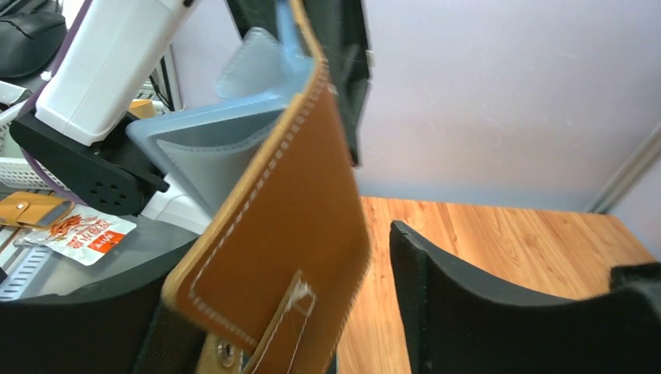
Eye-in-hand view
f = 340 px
which nearer point 339,207 or point 634,159 - Point 339,207.
point 47,309 range from camera - 48mm.
point 376,245 minus point 315,22 depth - 516mm.
point 609,20 camera distance - 571mm.
point 339,207 to point 156,355 dist - 70mm.
point 156,355 depth from viewpoint - 78mm.
